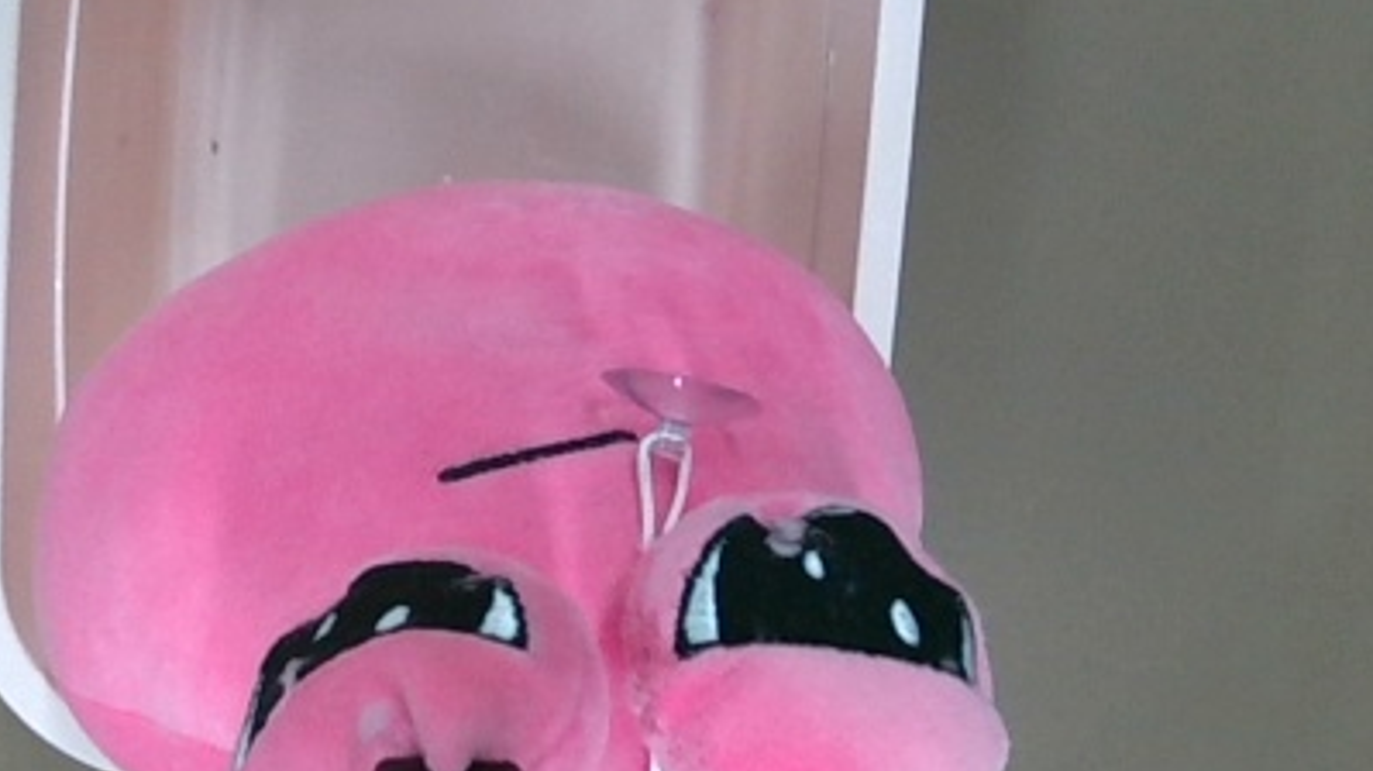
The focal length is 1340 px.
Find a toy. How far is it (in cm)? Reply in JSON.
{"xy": [507, 473], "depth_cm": 20.6}
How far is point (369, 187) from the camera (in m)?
0.471
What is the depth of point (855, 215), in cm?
34.7
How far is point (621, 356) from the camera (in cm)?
21.2
